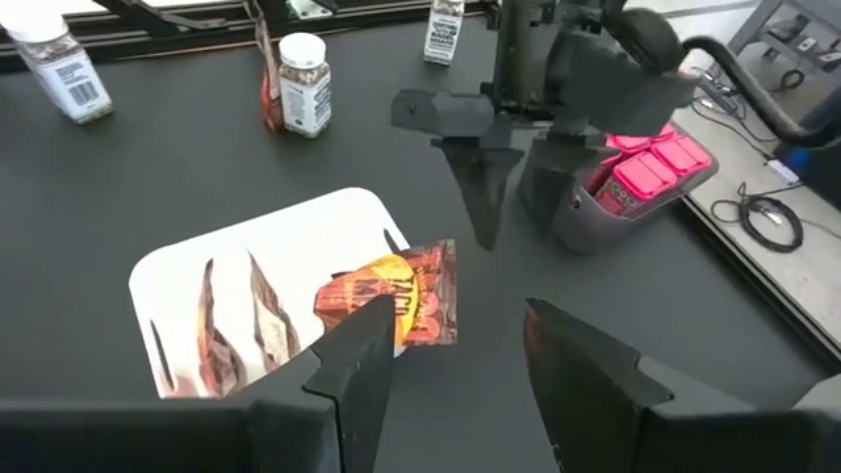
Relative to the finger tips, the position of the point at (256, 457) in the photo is lower.
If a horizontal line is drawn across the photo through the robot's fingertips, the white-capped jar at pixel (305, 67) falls above it.
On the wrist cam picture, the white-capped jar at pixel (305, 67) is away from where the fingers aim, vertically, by 68 millimeters up.
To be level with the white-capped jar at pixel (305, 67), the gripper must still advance 369 millimeters.
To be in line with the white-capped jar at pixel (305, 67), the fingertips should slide 131 millimeters to the left.
